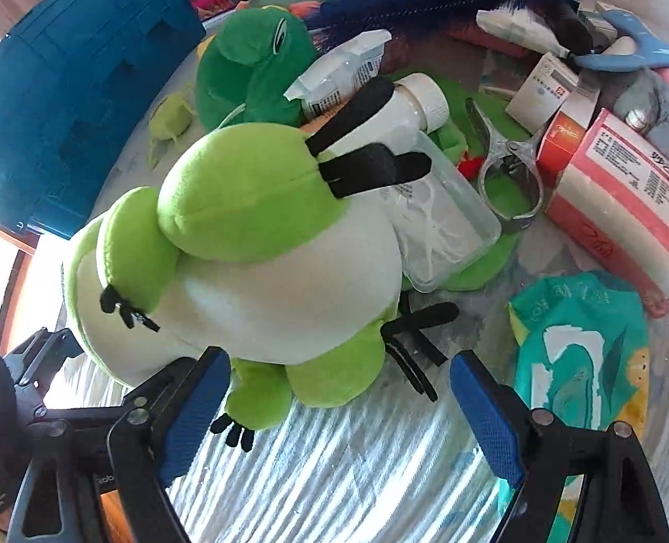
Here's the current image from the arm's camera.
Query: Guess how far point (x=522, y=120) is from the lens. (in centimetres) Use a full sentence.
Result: The photo places point (x=522, y=120) at a depth of 18.8 centimetres.
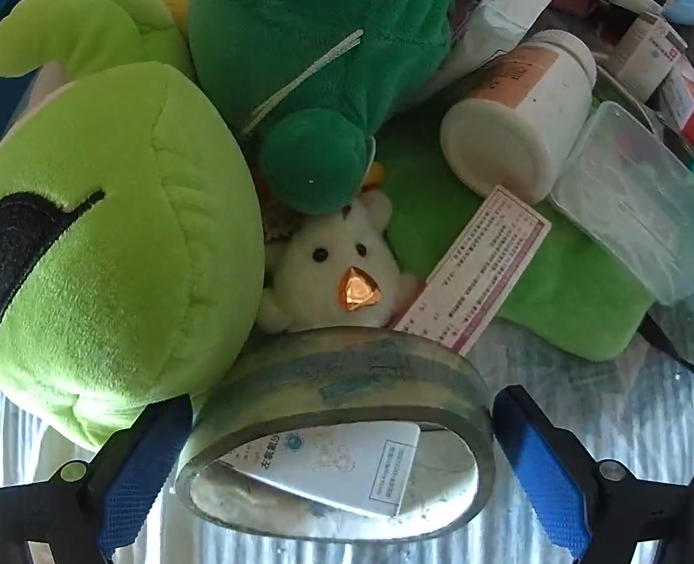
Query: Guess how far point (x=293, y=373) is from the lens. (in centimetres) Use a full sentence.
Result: The photo places point (x=293, y=373) at a depth of 10.2 centimetres.
